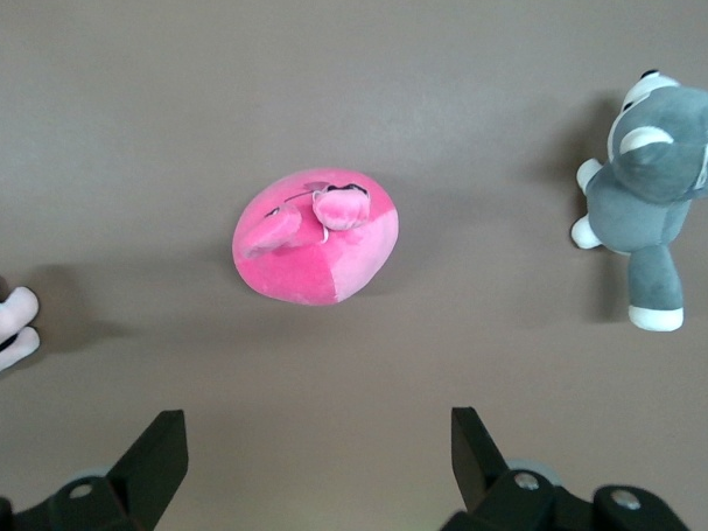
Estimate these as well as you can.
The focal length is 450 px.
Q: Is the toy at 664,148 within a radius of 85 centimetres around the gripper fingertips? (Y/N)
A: Y
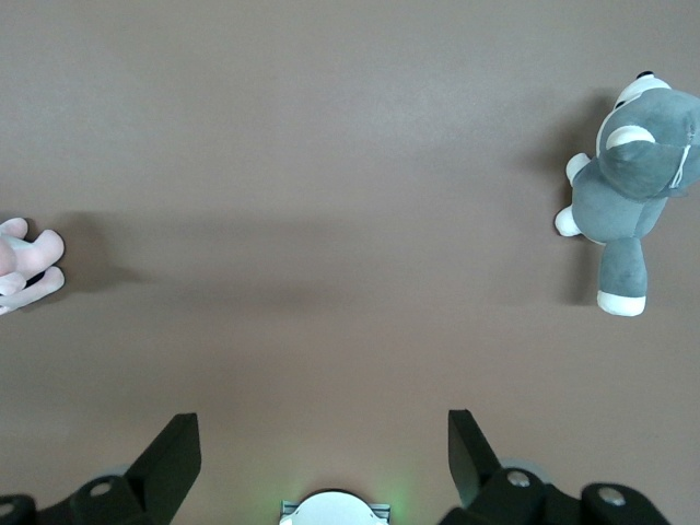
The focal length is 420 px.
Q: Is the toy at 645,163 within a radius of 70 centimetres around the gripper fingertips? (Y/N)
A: Y
